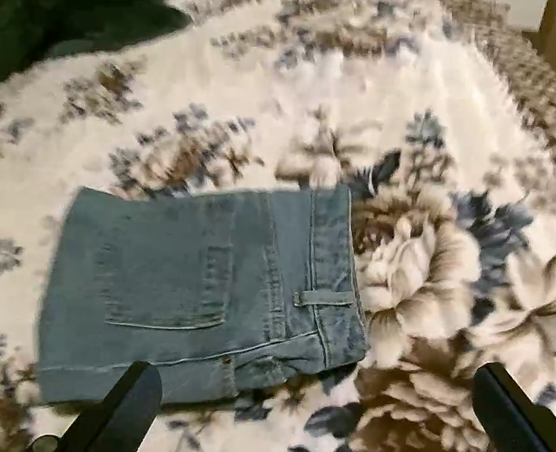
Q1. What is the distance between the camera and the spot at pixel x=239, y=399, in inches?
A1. 14.7 inches

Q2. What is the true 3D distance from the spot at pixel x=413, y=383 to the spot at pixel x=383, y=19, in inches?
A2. 32.8 inches

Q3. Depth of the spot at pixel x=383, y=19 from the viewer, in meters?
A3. 0.807 meters

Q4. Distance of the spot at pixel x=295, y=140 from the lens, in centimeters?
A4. 58.9 centimeters

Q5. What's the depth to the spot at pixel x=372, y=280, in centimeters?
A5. 42.9 centimeters

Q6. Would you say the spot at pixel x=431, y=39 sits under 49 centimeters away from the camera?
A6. nope

